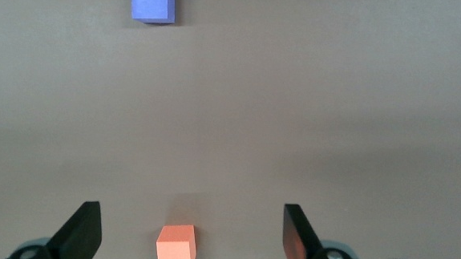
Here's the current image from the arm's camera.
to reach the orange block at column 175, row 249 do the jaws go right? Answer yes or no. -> no
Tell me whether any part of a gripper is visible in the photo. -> Yes, dark gripper fingers are visible.
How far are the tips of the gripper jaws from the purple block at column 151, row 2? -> about 40.5 cm
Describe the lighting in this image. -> Dim and soft, with faint shadows.
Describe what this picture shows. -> Two dark gripper fingers reach in from the bottom of the view over a plain grey surface, with an orange block between them and a blue block at the top edge.
